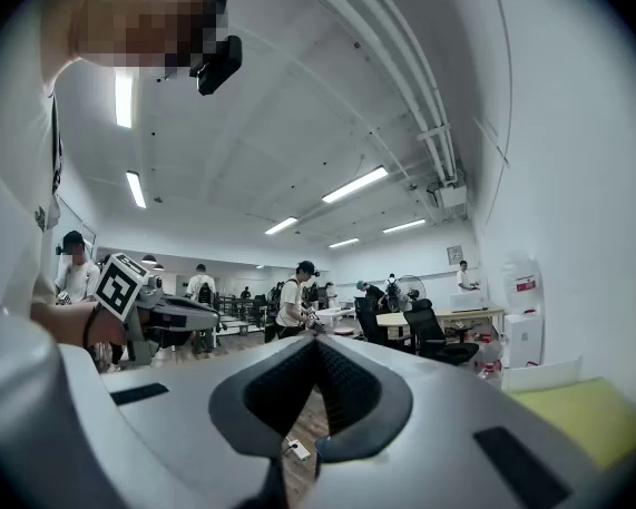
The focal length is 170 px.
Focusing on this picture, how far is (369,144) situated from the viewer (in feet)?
9.013

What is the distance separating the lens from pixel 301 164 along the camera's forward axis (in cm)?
333.6

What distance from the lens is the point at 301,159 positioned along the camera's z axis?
10.534 ft

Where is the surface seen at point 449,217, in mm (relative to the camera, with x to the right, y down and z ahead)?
(4486, -1255, 4836)

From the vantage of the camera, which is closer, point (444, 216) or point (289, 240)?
point (444, 216)

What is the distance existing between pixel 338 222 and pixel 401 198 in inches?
92.47

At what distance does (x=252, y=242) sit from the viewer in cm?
569.4

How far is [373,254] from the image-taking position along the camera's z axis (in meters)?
6.904

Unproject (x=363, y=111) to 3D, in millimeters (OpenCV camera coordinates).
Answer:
(719, -2235, 2124)

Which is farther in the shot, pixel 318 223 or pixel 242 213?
pixel 318 223

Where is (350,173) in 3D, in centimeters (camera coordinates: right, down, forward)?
(73.6, -184.9, 357.3)

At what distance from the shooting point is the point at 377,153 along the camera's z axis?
293.6 cm

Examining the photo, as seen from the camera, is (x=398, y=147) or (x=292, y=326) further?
(x=398, y=147)

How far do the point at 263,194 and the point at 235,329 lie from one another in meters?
4.281

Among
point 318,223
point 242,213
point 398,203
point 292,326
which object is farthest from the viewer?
point 318,223

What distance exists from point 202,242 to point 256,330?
11.021ft

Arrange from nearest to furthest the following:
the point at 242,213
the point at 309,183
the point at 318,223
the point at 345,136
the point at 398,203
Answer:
1. the point at 345,136
2. the point at 309,183
3. the point at 398,203
4. the point at 242,213
5. the point at 318,223

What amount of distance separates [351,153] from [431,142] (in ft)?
5.679

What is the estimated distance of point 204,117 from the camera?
2.029 meters

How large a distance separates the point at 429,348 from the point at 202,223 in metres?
6.066

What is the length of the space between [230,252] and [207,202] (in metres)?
1.734

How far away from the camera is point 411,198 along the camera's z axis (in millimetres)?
4345

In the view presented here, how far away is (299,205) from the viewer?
4.951m
